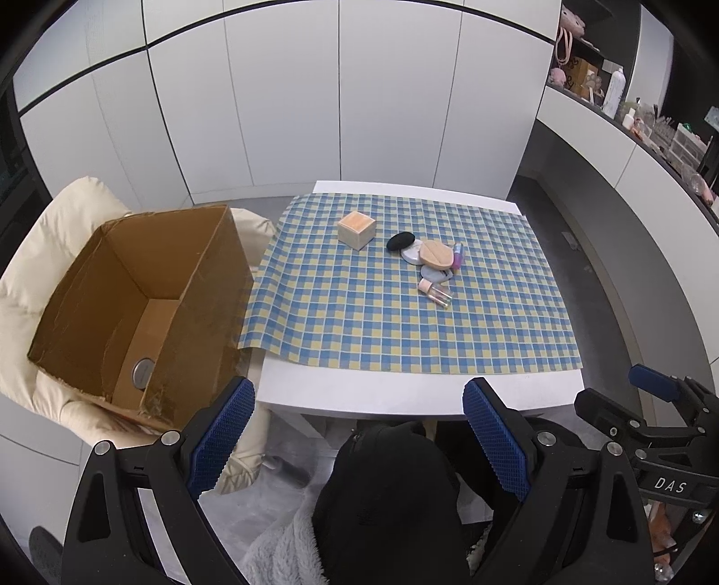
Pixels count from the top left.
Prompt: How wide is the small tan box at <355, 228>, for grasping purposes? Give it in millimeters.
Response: 69

